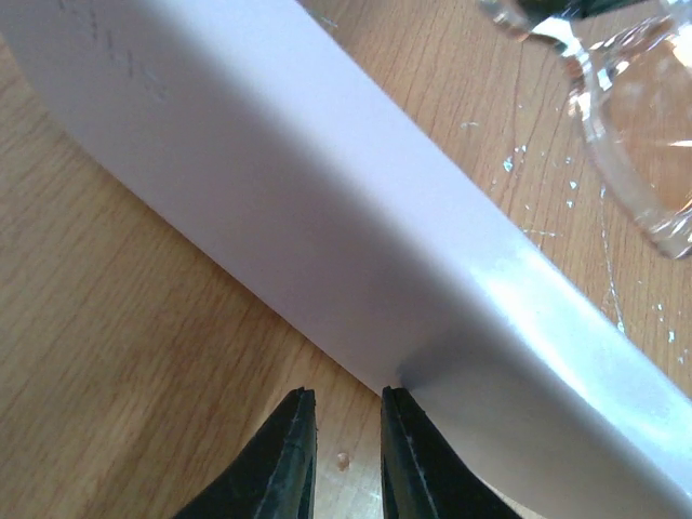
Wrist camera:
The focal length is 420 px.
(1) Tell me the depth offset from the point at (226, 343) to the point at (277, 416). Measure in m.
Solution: -0.038m
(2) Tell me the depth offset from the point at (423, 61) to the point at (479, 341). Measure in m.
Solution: -0.117m
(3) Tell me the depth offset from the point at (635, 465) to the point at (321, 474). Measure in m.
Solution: 0.050m
